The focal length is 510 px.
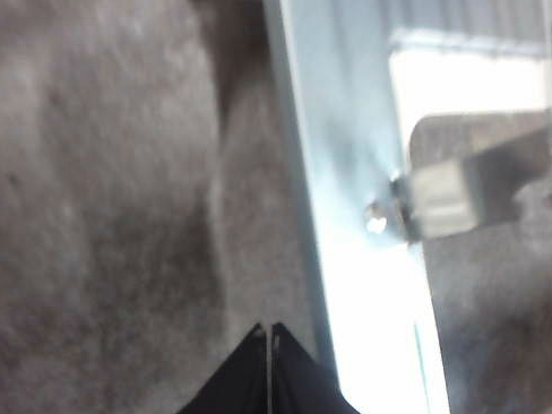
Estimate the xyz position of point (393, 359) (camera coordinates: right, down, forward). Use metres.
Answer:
(0.025, 0.032, 0.108)

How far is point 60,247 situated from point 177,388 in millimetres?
44

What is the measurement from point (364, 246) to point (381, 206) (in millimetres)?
10

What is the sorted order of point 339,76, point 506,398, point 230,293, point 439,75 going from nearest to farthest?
point 339,76 → point 230,293 → point 439,75 → point 506,398

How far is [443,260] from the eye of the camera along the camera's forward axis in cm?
18.6

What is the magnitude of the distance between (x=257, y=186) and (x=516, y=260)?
0.13m

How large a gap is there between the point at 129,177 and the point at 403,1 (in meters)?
0.08

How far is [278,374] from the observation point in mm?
93

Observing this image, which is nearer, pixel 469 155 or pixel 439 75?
pixel 469 155

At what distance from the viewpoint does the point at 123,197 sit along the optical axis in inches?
4.80

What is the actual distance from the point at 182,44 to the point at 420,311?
8.9 centimetres

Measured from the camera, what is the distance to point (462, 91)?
17.1 centimetres

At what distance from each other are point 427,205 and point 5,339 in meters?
0.10

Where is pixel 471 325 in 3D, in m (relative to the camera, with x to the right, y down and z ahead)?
(0.072, 0.044, 0.191)

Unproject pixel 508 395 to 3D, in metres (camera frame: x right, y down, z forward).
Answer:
(0.090, 0.073, 0.200)

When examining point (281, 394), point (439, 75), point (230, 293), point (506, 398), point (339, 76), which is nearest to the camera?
point (281, 394)

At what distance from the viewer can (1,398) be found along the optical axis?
103 millimetres

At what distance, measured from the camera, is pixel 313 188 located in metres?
0.10

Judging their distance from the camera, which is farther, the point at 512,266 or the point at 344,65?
the point at 512,266

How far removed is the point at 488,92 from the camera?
17.9cm

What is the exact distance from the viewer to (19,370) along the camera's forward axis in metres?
0.11

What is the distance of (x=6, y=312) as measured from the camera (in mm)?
105
